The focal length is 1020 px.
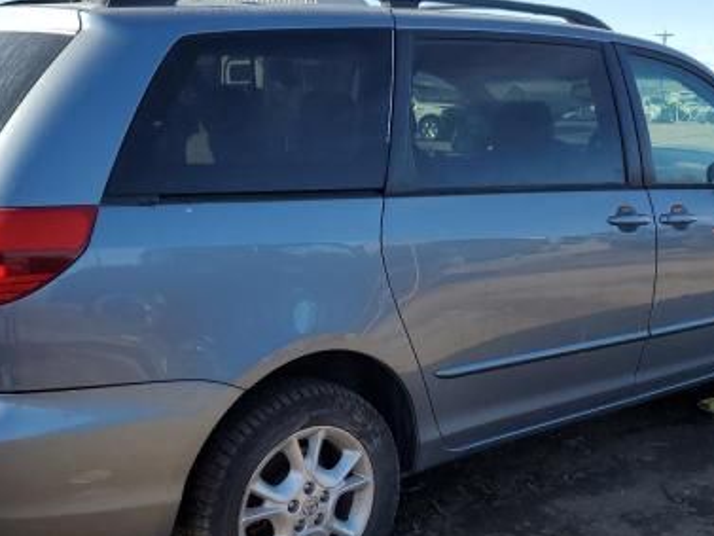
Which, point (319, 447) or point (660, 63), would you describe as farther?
point (660, 63)

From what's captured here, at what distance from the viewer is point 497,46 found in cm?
374

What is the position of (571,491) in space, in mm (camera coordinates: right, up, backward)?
(867, -905, -4112)

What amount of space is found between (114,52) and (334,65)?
2.45 ft

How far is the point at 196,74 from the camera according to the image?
9.57 feet

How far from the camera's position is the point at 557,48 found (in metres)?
3.96

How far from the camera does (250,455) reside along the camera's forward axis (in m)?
2.92

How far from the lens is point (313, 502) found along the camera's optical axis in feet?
10.3

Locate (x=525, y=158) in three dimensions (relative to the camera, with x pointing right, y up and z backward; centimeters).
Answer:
(62, 40, -373)

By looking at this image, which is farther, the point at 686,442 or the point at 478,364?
the point at 686,442

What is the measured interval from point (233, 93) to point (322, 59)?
370 millimetres

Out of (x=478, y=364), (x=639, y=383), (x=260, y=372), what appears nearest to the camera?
(x=260, y=372)

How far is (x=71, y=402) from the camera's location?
260cm

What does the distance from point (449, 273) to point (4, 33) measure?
1.57m

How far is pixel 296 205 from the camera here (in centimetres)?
302

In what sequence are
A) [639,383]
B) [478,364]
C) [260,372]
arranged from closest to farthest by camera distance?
[260,372] < [478,364] < [639,383]

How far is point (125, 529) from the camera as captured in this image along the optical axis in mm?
2782

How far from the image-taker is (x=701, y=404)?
17.1ft

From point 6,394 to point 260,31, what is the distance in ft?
4.30

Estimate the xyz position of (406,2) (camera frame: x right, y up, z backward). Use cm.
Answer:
(18, 95, -367)

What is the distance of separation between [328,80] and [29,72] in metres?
0.91

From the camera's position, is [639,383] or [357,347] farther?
[639,383]

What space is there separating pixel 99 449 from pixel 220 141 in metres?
0.93
